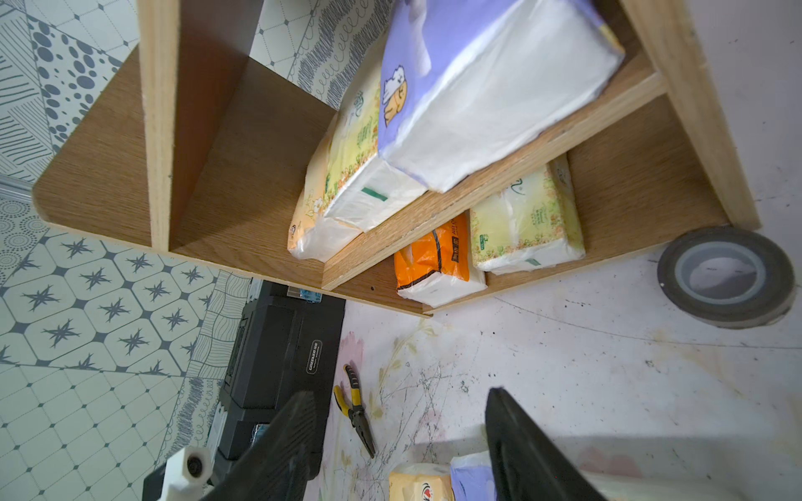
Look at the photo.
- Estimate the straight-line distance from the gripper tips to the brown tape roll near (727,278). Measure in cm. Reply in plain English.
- It measures 24.3 cm.
